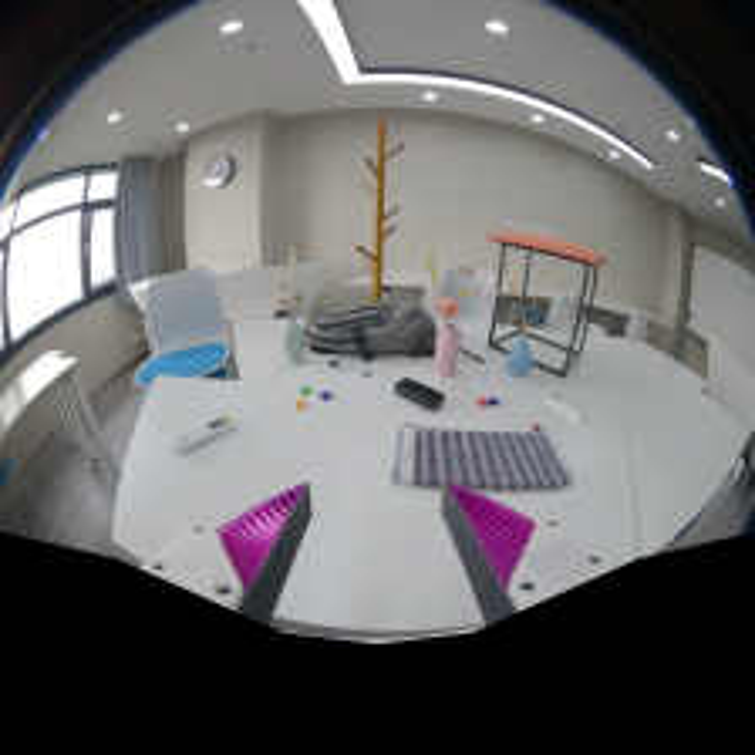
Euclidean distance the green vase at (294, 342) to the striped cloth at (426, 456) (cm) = 55.4
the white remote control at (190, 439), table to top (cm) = 2.8
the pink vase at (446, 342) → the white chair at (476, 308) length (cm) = 131.1
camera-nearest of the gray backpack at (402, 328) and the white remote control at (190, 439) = white remote control
